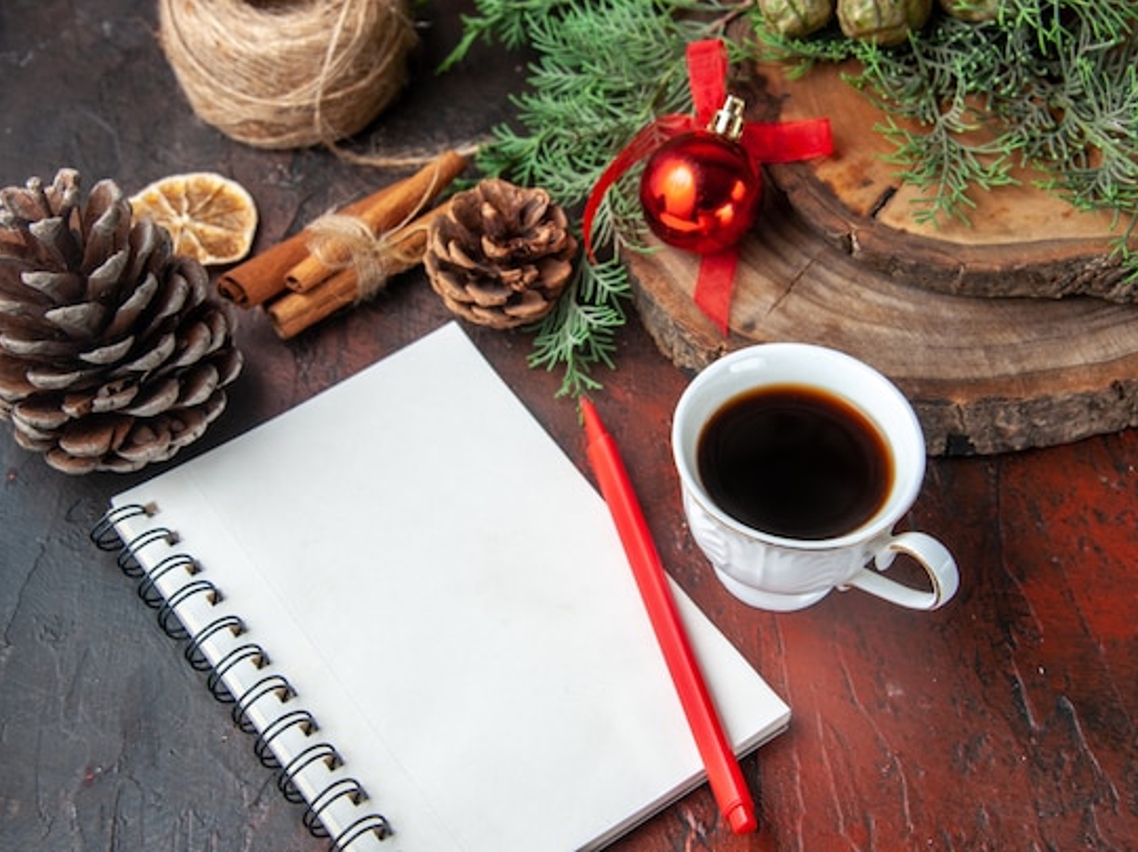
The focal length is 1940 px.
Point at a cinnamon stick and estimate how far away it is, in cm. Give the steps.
Location: (364, 209)
Edge pixels: (221, 295), (465, 160)
Apparent span = sqrt((465 - 221)^2 + (295 - 160)^2) = 279 px
True span ≈ 9.4 cm
Depth = focal length * true span / apparent span = 1940 * 9.4 / 279 = 65.4 cm
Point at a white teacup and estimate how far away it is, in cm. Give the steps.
Location: (810, 537)
Edge pixels: (707, 367), (918, 609)
Apparent span = sqrt((918 - 707)^2 + (609 - 367)^2) = 321 px
True span ≈ 9.3 cm
Depth = focal length * true span / apparent span = 1940 * 9.3 / 321 = 56.2 cm
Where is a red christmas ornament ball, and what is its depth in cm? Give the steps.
Location: (701, 192)
Edge pixels: (678, 247), (724, 137)
Apparent span = sqrt((724 - 678)^2 + (247 - 137)^2) = 119 px
True span ≈ 3.7 cm
Depth = focal length * true span / apparent span = 1940 * 3.7 / 119 = 60.3 cm
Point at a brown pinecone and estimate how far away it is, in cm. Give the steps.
Location: (93, 329)
Edge pixels: (5, 188), (171, 455)
Apparent span = sqrt((171 - 5)^2 + (455 - 188)^2) = 314 px
True span ≈ 9.5 cm
Depth = focal length * true span / apparent span = 1940 * 9.5 / 314 = 58.7 cm
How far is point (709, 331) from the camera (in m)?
0.607
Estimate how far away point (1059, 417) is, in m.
0.600
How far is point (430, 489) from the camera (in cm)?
61.2
